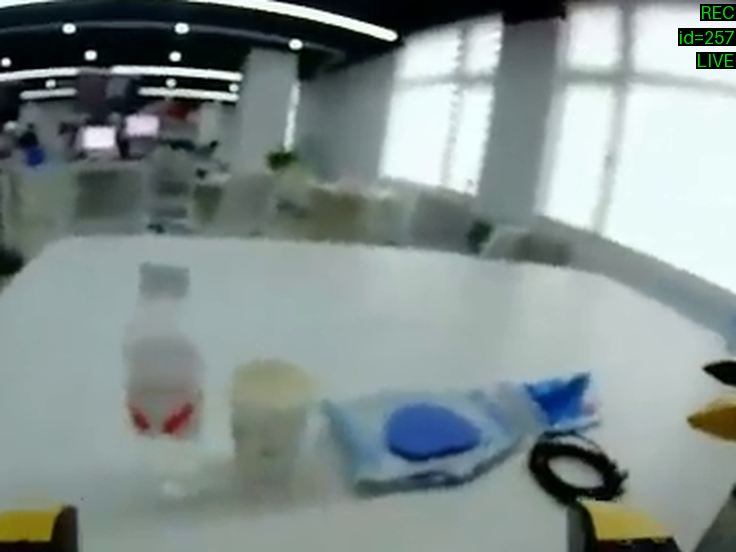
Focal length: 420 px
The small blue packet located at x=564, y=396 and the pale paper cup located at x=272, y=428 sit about 1.3 ft from each other.
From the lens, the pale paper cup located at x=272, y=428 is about 0.9 ft away.
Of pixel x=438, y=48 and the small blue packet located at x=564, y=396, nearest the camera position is the small blue packet located at x=564, y=396.
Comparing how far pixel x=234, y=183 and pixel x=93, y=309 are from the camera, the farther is pixel x=234, y=183.
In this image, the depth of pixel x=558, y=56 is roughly 8.8 ft.
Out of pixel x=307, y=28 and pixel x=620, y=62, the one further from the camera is pixel x=307, y=28.
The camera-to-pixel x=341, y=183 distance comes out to 12.0 ft.
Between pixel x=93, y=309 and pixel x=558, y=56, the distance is 11.1 ft.
